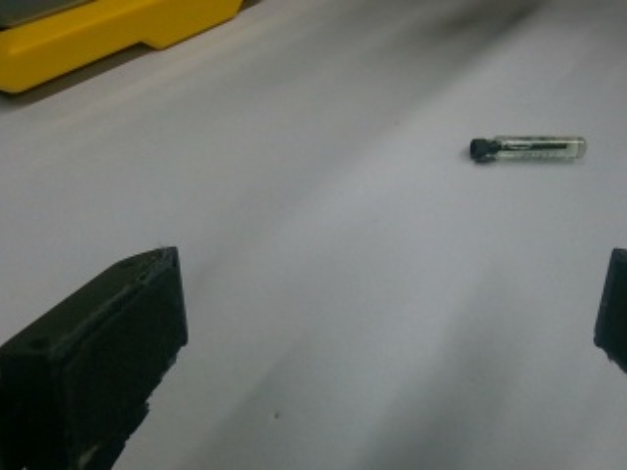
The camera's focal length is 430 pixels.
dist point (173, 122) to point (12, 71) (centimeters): 6.1
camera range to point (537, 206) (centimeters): 16.8
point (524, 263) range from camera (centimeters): 15.2
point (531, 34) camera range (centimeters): 24.7
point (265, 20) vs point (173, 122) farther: point (265, 20)
